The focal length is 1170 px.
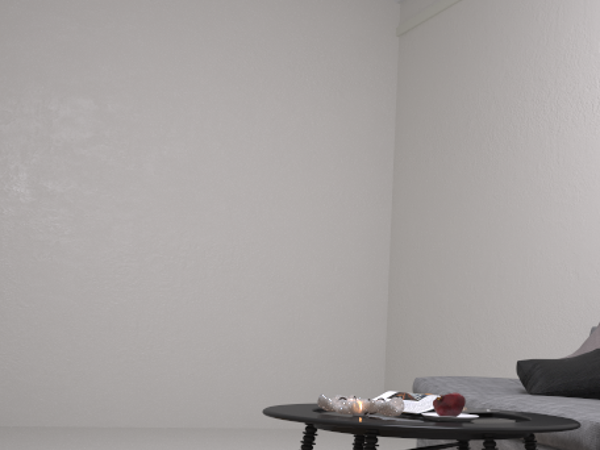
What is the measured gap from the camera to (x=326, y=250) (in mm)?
8441

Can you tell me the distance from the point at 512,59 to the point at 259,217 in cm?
227

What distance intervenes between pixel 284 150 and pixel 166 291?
1.32 m

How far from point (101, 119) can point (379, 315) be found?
7.89 ft

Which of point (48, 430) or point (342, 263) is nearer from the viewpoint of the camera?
point (48, 430)

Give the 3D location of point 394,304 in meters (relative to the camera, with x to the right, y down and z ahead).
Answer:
(0.68, 0.58, 8.43)

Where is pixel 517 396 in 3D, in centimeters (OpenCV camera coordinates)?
(85, 67, 447)

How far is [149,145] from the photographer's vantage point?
26.6ft

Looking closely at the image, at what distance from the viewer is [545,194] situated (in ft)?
21.1

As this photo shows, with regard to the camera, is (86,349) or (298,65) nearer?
(86,349)

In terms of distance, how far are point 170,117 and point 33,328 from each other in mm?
1694

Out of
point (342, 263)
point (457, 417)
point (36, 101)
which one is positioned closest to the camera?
point (457, 417)

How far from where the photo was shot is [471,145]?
24.2 ft

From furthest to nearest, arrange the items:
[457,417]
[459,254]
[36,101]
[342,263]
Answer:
[342,263]
[36,101]
[459,254]
[457,417]

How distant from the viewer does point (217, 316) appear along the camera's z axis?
8167 millimetres

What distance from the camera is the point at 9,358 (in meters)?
7.73

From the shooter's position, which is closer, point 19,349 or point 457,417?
point 457,417

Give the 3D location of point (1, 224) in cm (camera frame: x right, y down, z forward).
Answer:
(-193, 0, 778)

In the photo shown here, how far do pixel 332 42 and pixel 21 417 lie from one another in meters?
3.40

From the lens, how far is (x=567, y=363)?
4.67 m

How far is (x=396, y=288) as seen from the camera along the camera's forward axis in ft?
27.6

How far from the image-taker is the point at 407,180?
27.5 ft

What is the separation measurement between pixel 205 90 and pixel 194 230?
3.25 feet
